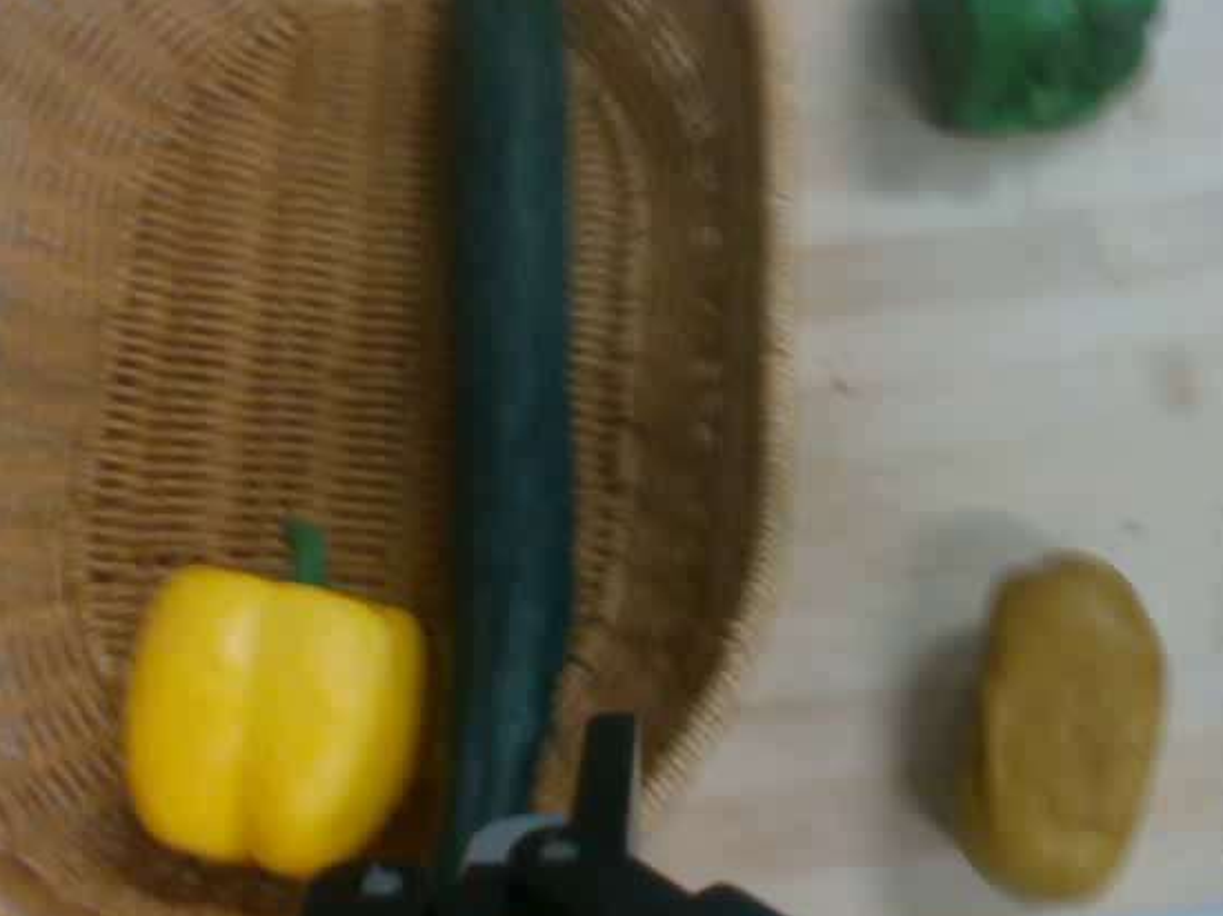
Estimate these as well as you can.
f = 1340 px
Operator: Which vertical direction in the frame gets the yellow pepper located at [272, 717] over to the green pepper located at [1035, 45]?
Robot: up
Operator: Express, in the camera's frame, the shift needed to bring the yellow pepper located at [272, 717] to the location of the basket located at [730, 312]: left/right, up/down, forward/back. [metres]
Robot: right: 0.117, then up: 0.109, then forward: 0.044
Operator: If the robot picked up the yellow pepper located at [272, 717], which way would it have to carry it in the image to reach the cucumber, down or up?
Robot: up
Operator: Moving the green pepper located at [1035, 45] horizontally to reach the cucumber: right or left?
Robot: left
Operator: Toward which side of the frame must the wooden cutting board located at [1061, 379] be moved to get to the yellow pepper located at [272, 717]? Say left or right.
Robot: left
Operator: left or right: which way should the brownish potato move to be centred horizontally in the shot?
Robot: left
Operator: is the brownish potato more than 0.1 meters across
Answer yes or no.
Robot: No.
